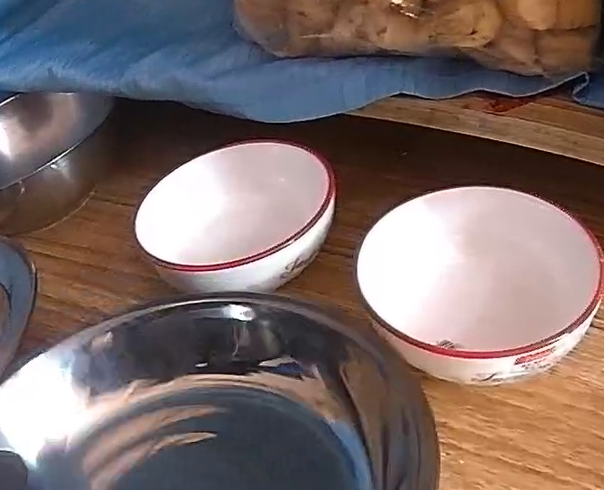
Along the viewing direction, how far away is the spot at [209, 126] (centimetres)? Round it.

41 cm

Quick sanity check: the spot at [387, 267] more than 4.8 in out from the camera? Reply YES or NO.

YES

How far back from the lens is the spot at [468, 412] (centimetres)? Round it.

22 cm

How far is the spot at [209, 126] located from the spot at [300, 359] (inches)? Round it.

10 in

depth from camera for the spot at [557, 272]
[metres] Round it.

0.23 m

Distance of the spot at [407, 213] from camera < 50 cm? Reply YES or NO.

YES

